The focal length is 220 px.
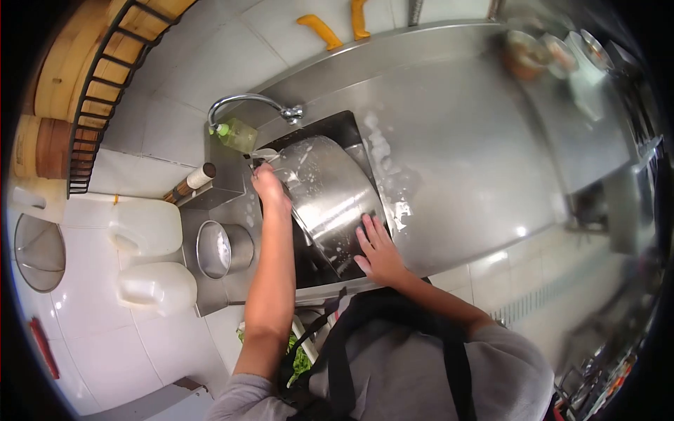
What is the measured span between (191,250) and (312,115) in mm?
582

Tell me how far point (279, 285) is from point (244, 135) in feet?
1.667

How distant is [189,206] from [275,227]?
519mm

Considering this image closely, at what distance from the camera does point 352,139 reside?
0.822 m

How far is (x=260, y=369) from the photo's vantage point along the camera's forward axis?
222 mm

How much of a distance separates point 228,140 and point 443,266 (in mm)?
703

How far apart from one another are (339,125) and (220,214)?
1.777 feet

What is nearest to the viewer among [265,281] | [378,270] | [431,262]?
[265,281]

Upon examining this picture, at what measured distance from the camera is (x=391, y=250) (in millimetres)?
472

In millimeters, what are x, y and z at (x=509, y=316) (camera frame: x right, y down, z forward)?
(1231, 796, 1082)

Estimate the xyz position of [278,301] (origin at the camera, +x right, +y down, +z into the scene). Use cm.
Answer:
(-10.4, 15.4, 32.1)

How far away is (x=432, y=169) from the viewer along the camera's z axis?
0.509m

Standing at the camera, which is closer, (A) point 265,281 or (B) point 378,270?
(A) point 265,281

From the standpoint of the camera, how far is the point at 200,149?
54.0 cm

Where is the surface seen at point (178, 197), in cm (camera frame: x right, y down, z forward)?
(-52.1, -3.3, 54.7)

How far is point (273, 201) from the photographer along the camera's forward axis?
1.225 ft

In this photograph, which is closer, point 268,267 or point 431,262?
point 268,267

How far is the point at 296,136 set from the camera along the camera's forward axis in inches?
26.44

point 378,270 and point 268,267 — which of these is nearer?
point 268,267

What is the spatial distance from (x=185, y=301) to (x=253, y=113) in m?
0.660

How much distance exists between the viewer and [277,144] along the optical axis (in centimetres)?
64.8

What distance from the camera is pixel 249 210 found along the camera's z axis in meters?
0.655

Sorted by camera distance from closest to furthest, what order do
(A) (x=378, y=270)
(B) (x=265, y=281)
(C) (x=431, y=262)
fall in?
1. (B) (x=265, y=281)
2. (A) (x=378, y=270)
3. (C) (x=431, y=262)
